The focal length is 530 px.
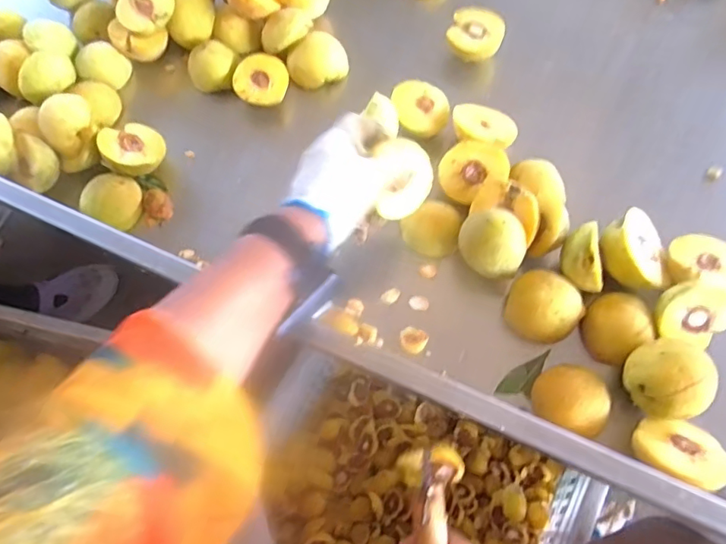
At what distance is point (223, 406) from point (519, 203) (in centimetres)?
31.5

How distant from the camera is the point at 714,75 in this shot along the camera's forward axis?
1.964 ft

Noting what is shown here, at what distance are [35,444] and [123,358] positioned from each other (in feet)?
0.198

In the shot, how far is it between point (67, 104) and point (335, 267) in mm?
317

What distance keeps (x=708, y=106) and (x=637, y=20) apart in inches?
5.59

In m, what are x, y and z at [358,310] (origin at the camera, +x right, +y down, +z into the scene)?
(-0.005, 0.037, 0.495)

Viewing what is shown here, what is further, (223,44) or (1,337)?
(1,337)

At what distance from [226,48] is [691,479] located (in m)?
0.613

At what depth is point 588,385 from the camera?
17.02 inches

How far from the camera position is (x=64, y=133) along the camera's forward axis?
539mm

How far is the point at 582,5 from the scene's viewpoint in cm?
65.3

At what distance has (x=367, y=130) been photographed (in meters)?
0.442

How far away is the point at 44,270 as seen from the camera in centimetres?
105.7

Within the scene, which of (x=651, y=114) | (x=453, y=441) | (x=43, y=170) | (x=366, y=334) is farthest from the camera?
(x=453, y=441)

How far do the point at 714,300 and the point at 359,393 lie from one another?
410 millimetres

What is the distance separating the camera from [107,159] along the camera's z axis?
0.527m

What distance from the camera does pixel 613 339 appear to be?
17.78 inches

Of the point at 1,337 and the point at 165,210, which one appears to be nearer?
the point at 165,210

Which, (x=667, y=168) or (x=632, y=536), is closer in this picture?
(x=632, y=536)

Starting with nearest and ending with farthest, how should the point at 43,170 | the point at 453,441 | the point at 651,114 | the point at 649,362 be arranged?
the point at 649,362 → the point at 43,170 → the point at 651,114 → the point at 453,441

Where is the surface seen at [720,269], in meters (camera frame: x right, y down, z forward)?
(0.317, -0.002, 0.466)

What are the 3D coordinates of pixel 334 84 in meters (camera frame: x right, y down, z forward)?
(-0.034, -0.224, 0.633)

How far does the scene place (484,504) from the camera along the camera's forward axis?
2.050 ft
